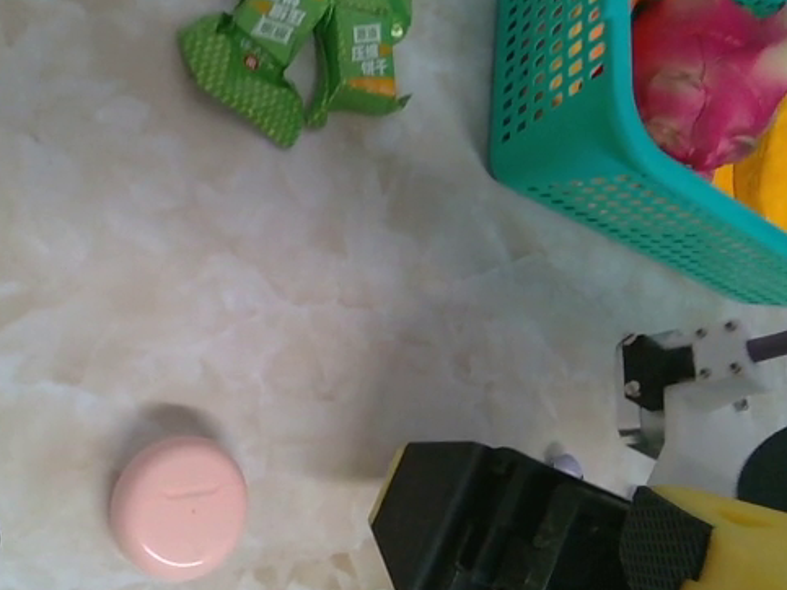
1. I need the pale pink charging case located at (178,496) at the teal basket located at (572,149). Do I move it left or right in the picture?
Right
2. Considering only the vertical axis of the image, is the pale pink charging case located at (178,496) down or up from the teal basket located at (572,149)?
Down
